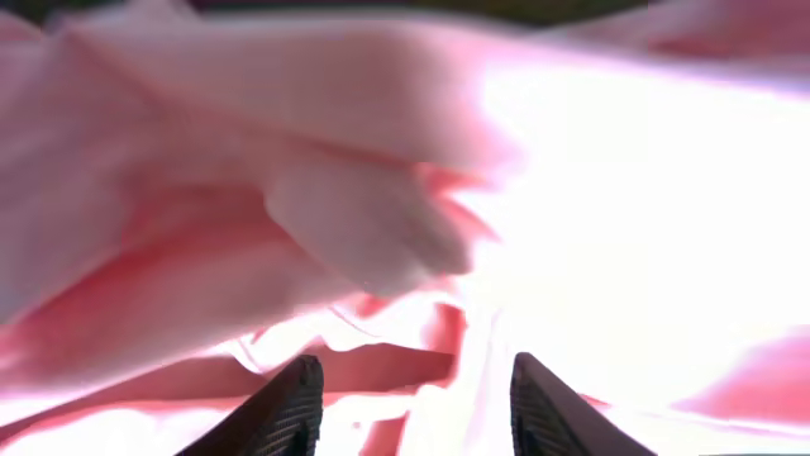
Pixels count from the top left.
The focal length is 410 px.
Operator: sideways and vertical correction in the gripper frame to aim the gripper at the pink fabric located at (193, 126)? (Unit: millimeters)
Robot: left 61 mm, up 47 mm
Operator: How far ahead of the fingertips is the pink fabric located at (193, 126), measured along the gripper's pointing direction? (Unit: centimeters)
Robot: approximately 4.7 cm
